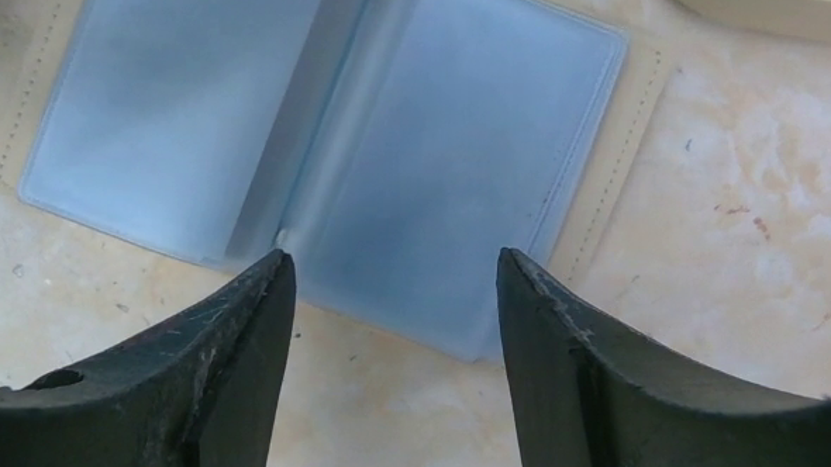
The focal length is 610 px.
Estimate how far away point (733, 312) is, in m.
0.183
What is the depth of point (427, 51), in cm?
16.7
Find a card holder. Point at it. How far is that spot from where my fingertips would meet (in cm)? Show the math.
Where the fingertips would meet: pixel (395, 261), depth: about 14.9 cm
Card holder: pixel (326, 101), depth: about 16.2 cm
Ahead = object depth - fingertip depth = 16.2 - 14.9 = 1.3 cm
Right of the fingertips: about -1.9 cm
Down from the fingertips: about -4.0 cm
Total distance = sqrt(ahead^2 + right^2 + down^2) = sqrt(1.3^2 + (-1.9)^2 + (-4.0)^2) = 4.6 cm
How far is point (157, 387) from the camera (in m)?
0.068
